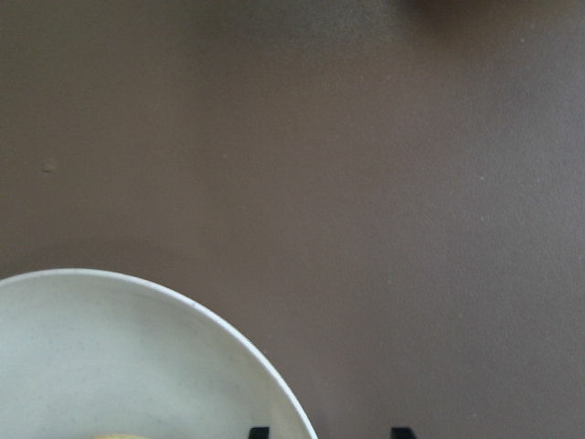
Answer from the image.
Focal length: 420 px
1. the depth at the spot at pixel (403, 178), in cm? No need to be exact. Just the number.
17
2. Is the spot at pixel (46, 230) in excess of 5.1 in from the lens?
yes
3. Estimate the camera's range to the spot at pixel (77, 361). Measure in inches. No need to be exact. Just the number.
7
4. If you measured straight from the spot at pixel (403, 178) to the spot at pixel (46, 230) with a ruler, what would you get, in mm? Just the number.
159
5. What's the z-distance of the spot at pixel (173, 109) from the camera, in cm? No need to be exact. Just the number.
19
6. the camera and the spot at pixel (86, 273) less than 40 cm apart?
yes
